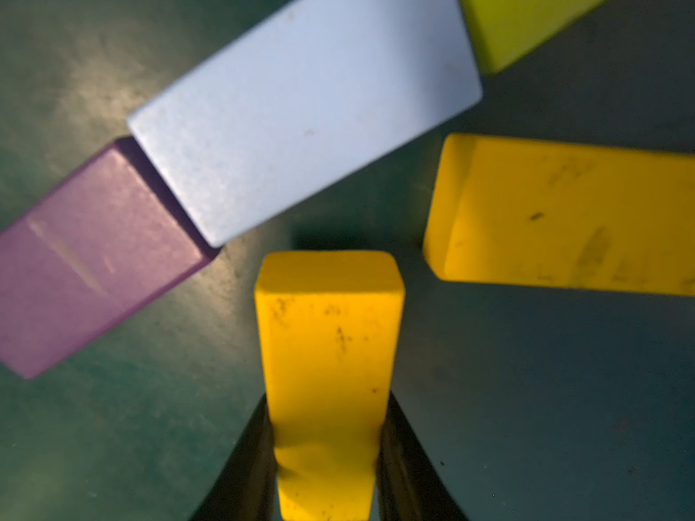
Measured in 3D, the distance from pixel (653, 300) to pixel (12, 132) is 7 in.
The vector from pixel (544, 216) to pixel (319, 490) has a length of 4 in.
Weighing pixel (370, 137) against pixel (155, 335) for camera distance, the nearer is pixel (370, 137).
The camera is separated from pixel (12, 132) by 2 in.
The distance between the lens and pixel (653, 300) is 4 in.
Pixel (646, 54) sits 3 in from the camera.
